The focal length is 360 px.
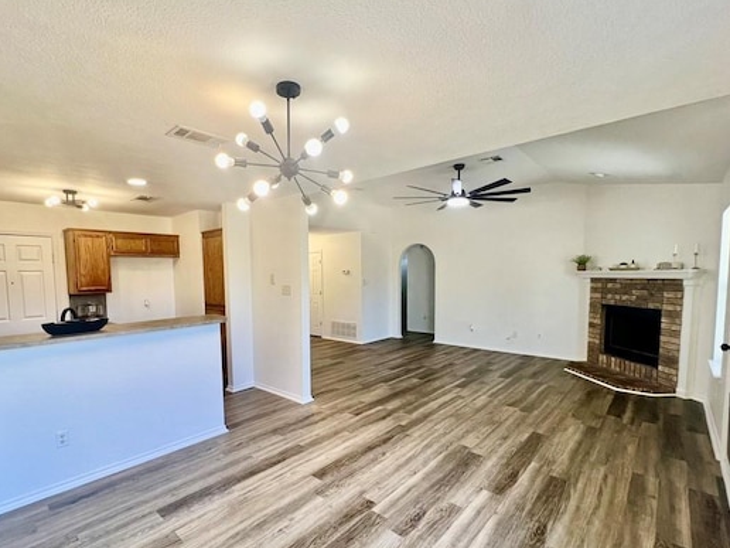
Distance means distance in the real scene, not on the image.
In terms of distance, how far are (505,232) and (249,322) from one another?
4828 mm

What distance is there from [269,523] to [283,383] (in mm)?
2454

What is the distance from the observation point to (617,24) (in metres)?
1.59

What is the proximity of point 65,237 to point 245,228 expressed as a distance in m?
2.47

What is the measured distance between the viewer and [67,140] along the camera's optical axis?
2.49m

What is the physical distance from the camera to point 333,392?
467 cm

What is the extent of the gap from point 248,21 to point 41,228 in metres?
4.96

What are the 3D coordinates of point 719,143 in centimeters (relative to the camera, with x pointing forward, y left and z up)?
(328, -282, 102)

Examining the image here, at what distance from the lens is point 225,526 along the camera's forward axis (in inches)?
82.7

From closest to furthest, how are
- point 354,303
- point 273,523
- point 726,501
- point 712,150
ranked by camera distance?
point 273,523, point 726,501, point 712,150, point 354,303

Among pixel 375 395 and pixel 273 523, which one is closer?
pixel 273 523

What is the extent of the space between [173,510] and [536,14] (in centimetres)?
329

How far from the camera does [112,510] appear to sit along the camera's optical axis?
220 cm

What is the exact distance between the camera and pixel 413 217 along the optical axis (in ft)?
26.4

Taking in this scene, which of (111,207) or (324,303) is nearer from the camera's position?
(111,207)

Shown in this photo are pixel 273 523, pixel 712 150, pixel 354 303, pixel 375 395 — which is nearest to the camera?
pixel 273 523

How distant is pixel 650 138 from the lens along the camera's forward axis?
3388 mm

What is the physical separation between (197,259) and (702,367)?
22.4 feet

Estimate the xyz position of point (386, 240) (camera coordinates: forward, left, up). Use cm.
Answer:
(846, -44, 73)

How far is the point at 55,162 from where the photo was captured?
293 cm

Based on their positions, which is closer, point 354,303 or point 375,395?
point 375,395

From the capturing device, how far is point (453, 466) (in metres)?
2.91

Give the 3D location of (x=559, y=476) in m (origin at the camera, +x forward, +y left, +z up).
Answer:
(2.83, -1.48, -1.57)
